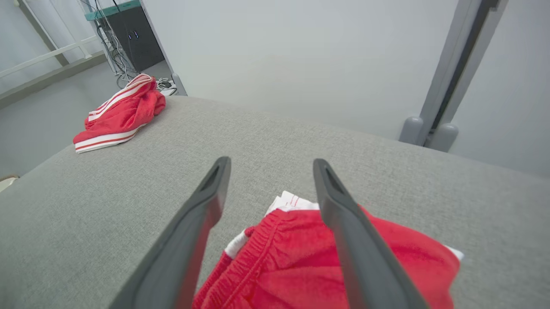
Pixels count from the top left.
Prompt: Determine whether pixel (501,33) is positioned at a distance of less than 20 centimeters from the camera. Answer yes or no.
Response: no

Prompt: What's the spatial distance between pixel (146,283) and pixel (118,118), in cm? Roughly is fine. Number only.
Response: 39

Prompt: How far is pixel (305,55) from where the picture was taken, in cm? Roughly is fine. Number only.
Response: 56

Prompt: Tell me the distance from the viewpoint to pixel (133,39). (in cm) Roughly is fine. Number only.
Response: 168

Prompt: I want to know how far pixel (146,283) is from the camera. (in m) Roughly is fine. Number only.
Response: 0.05

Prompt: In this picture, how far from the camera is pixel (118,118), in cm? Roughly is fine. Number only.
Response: 35

